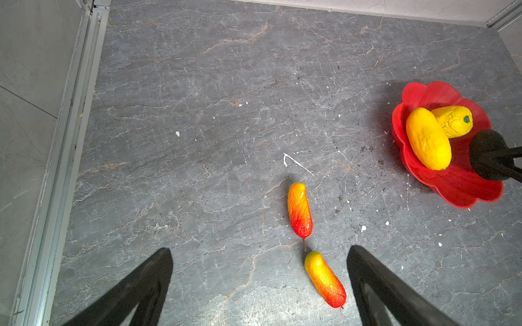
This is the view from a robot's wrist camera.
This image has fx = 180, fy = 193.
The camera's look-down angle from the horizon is 73°.
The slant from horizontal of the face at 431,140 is 24°.
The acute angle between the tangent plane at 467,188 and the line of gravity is 55°.
